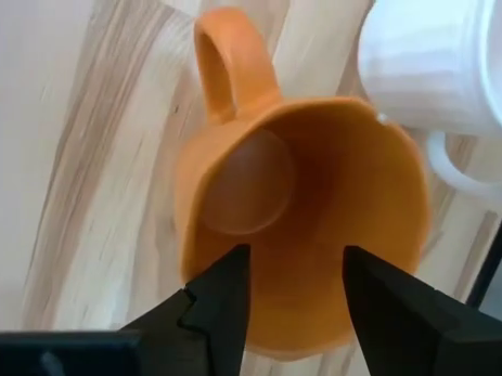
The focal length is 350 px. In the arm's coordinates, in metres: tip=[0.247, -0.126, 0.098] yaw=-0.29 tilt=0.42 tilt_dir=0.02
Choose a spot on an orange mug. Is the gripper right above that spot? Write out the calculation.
Orange mug: at (300, 184)
Going straight down, the gripper lands at: (222, 202)
Error right in the picture ≈ 0.039 m
Error up in the picture ≈ 0.008 m
Picture right, in the arm's axes = (cos(yaw), sin(yaw)) = (cos(-0.29), sin(-0.29)) = (0.958, -0.286)
Picture up, in the arm's axes = (-sin(yaw), cos(yaw)) = (0.286, 0.958)
Move = error right × picture right + error up × picture up = 0.039 × (0.958, -0.286) + 0.008 × (0.286, 0.958) = (0.040, -0.003) m
New position = tip + move = (0.247, -0.126) + (0.040, -0.003) = (0.287, -0.129) m
Length of the move = √(0.040² + (-0.003)²) = 0.040 m
Lined up (within 0.02 m)? 0.040 ≥ 0.02, so no
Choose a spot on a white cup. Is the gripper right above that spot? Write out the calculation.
White cup: at (478, 66)
Going straight down, the gripper lands at: (222, 202)
Error right in the picture ≈ 0.075 m
Error up in the picture ≈ 0.061 m
Picture right, in the arm's axes = (cos(yaw), sin(yaw)) = (cos(-0.29), sin(-0.29)) = (0.958, -0.286)
Picture up, in the arm's axes = (-sin(yaw), cos(yaw)) = (0.286, 0.958)
Move = error right × picture right + error up × picture up = 0.075 × (0.958, -0.286) + 0.061 × (0.286, 0.958) = (0.089, 0.037) m
New position = tip + move = (0.247, -0.126) + (0.089, 0.037) = (0.336, -0.089) m
Length of the move = √(0.089² + 0.037²) = 0.096 m
Lined up (within 0.02 m)? 0.096 ≥ 0.02, so no
